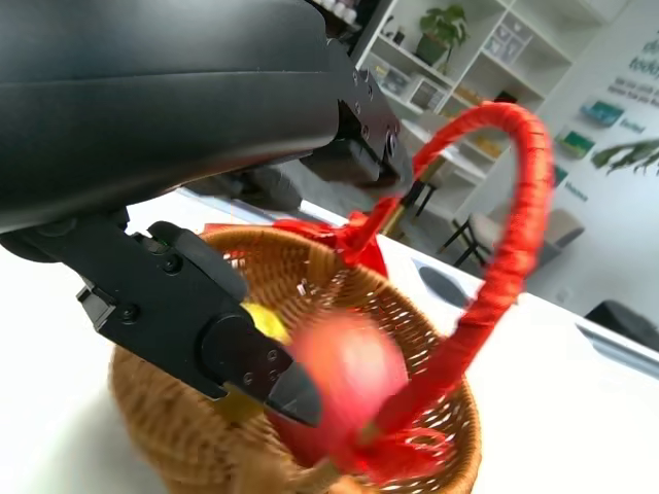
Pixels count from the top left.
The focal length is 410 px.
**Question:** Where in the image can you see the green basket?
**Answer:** I can't tell, because I don't see any green basket.

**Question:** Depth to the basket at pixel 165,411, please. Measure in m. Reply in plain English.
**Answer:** The z-distance from the camera to the basket at pixel 165,411 is 0.15 m.

